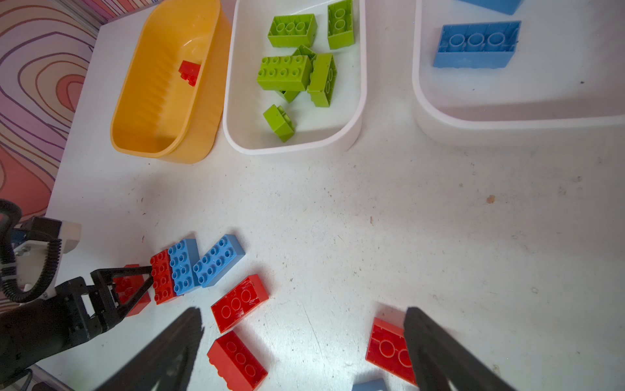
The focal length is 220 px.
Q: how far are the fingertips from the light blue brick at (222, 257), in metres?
0.209 metres
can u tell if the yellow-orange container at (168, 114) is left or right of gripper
left
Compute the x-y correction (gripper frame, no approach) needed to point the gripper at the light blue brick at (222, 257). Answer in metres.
0.096 metres to the left and 0.104 metres down
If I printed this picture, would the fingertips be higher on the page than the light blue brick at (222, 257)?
no
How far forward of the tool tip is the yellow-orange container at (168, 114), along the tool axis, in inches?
13.8 inches
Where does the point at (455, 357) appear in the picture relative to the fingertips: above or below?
below
